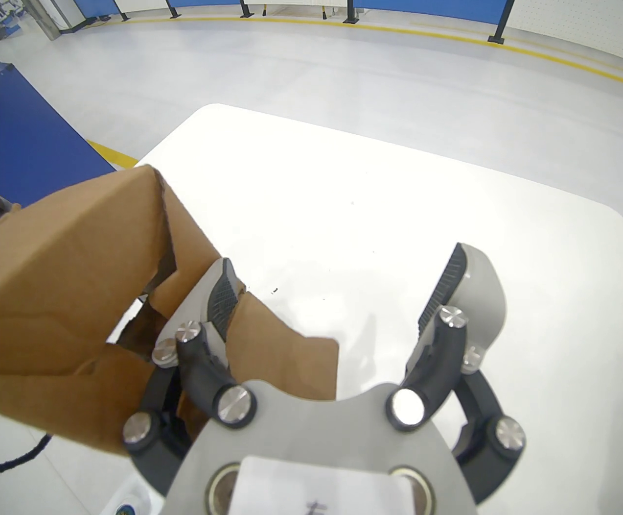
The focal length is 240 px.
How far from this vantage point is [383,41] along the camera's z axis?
2.161 m

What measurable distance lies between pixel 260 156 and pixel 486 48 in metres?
2.819

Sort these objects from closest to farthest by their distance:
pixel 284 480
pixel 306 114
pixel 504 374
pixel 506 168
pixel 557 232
pixel 284 480, pixel 504 374, pixel 557 232, pixel 506 168, pixel 306 114

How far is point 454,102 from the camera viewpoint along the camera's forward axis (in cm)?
161.7

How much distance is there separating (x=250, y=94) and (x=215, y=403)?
2453 millimetres

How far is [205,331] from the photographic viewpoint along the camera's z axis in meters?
0.085

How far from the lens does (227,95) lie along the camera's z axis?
2009 millimetres

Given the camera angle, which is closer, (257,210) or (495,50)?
(257,210)

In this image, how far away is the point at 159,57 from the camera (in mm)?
2631

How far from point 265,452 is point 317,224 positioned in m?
0.379

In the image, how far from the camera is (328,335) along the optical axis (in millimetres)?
332

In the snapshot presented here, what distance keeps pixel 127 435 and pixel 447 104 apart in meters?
2.208

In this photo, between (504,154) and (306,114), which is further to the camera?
(306,114)

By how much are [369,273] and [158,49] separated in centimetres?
415.9

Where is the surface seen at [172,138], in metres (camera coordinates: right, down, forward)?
(-0.355, -0.306, 0.585)

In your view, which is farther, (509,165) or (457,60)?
(457,60)

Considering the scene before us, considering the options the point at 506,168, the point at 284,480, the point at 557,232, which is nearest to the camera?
the point at 284,480

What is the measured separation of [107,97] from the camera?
7.571ft

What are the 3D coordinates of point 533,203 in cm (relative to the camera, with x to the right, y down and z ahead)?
(39.6, -9.6, 39.0)

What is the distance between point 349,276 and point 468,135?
1.671m

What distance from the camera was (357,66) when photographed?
199.1 centimetres

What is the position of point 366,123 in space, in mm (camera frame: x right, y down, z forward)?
(407, -957, 1618)

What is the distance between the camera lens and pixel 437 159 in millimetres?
458
